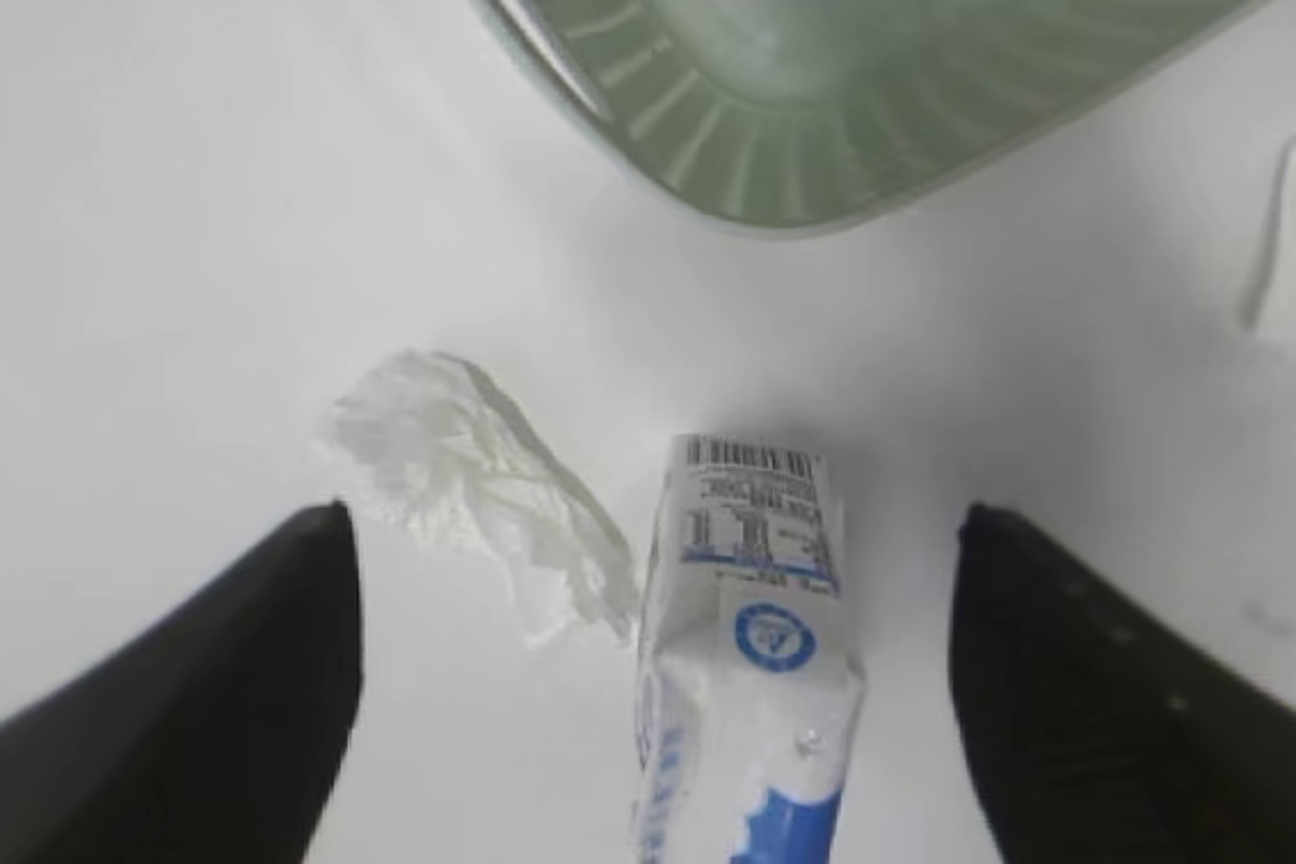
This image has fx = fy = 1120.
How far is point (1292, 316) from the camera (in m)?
0.258
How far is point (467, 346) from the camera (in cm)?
29.8
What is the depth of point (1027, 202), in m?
0.274
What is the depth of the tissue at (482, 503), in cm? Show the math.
Physical size: about 8.7 cm
Edges: (361, 382), (605, 626)
Apparent size = sqrt((605 - 361)^2 + (626 - 382)^2) = 345 px
Distance from the camera = focal length * physical size / apparent size = 1120 * 8.7 / 345 = 28.2 cm
